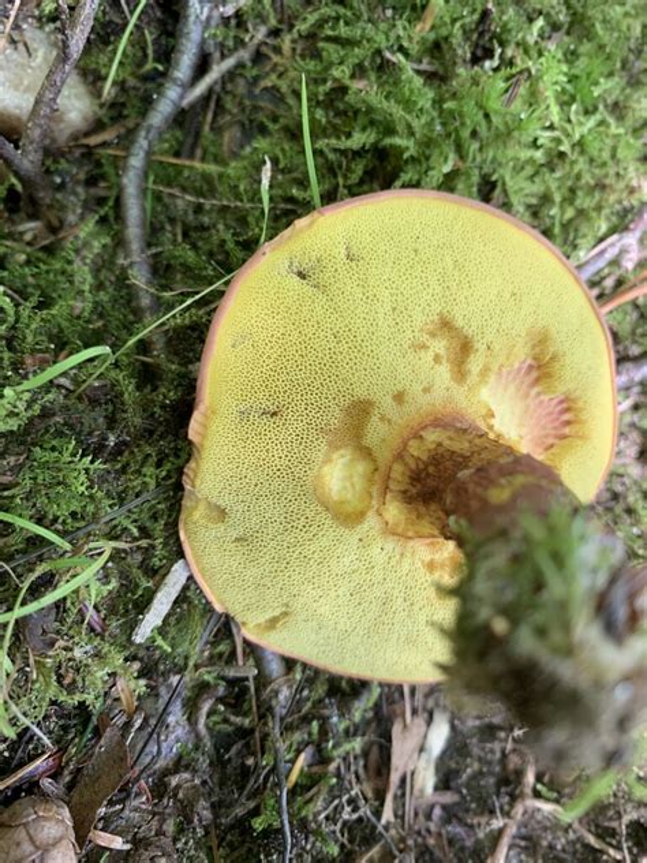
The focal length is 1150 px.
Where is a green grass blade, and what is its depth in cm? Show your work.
Position in the image: (152, 328)
Edges: (74, 393), (236, 271)
Size in the image = sqrt((236 - 74)^2 + (393 - 271)^2) = 203 px
Physical size ≈ 4.0 cm
Depth = focal length * physical size / size in the image = 1150 * 4.0 / 203 = 22.7 cm
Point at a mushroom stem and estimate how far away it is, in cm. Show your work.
Position in the image: (504, 493)
Edges: (445, 504), (561, 481)
Size in the image = sqrt((561 - 445)^2 + (504 - 481)^2) = 118 px
Physical size ≈ 1.9 cm
Depth = focal length * physical size / size in the image = 1150 * 1.9 / 118 = 18.5 cm
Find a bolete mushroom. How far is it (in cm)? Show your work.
Position in the image: (381, 419)
Edges: (254, 641), (504, 215)
Size in the image = sqrt((504 - 254)^2 + (641 - 215)^2) = 494 px
Physical size ≈ 9.0 cm
Depth = focal length * physical size / size in the image = 1150 * 9.0 / 494 = 21.0 cm
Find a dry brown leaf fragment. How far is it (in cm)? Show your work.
Position in the image: (98, 781)
Edges: (77, 840), (120, 732)
Size in the image = sqrt((120 - 77)^2 + (840 - 732)^2) = 116 px
Physical size ≈ 2.3 cm
Depth = focal length * physical size / size in the image = 1150 * 2.3 / 116 = 22.8 cm
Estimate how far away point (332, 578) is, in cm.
21.6
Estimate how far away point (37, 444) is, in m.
0.224
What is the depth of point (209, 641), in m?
0.246
